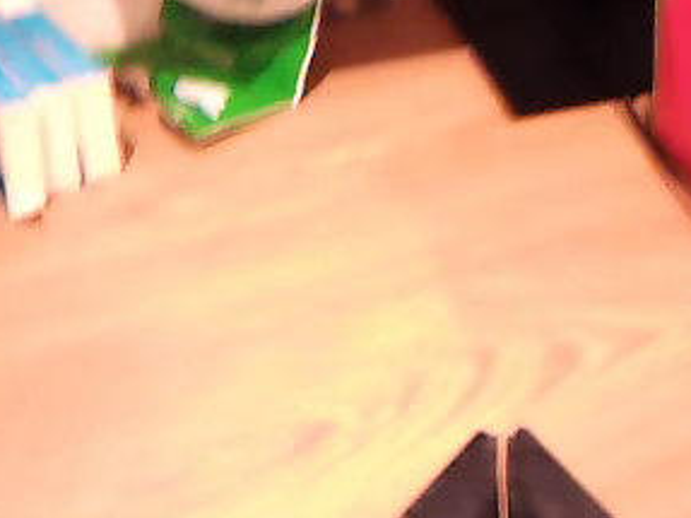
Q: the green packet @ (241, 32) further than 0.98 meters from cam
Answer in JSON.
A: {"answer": false}
